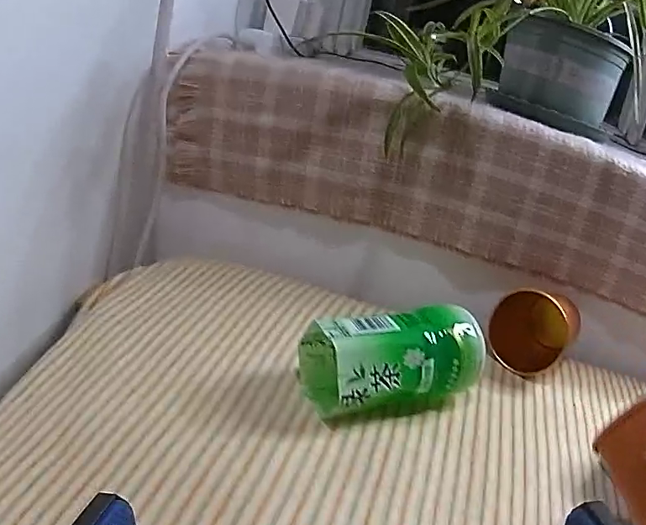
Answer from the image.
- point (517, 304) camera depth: 41.6 centimeters
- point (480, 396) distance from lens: 37.2 centimeters
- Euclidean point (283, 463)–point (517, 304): 24.7 centimeters
